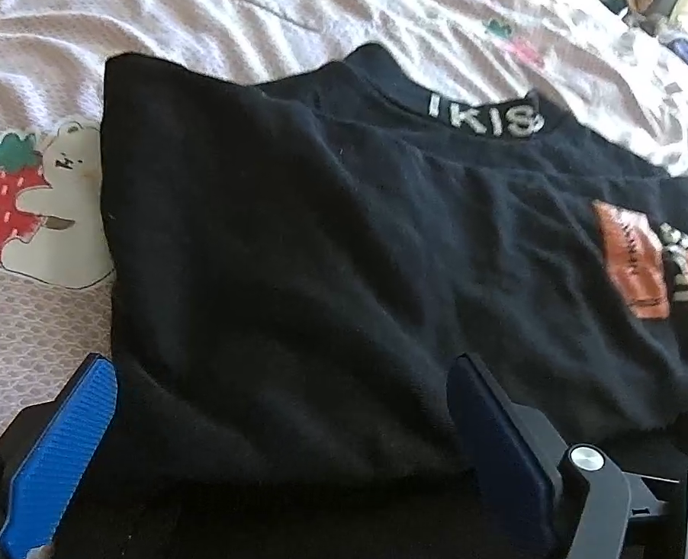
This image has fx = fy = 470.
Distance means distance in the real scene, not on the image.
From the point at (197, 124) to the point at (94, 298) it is 7.2cm.
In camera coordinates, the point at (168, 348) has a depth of 12.7cm.
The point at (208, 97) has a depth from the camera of 15.8cm.
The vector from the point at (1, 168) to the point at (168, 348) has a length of 12.1cm.
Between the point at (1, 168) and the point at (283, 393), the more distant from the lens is the point at (1, 168).
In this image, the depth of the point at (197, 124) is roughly 15.4cm.
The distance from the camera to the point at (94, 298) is 14.5cm.
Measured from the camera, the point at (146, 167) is 14.4cm away.
